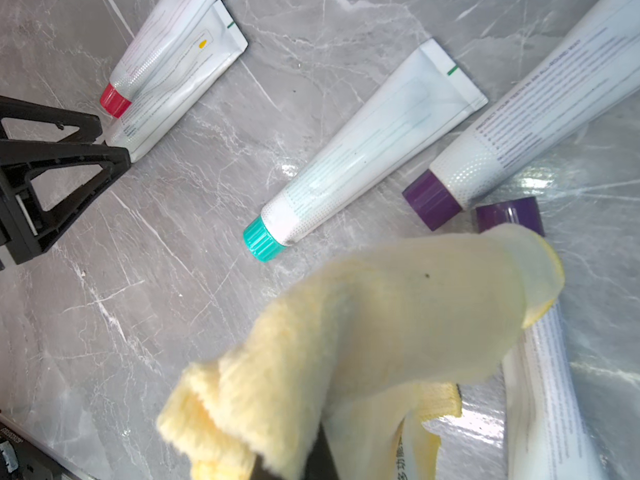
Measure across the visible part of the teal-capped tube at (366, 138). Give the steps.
Physical span ≈ 16.2 cm
Edge pixels: (245, 230), (460, 69)
Apparent span = sqrt((460 - 245)^2 + (230 - 69)^2) = 269 px
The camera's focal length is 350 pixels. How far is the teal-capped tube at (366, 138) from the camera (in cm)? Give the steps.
Distance from the camera = focal length * physical span / apparent span = 350 * 16.2 / 269 = 21.1 cm
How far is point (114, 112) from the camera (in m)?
0.30
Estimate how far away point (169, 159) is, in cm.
30.4
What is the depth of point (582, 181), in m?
0.17
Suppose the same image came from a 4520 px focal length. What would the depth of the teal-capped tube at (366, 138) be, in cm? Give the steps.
Distance from the camera = focal length * physical span / apparent span = 4520 * 16.2 / 269 = 272.2 cm
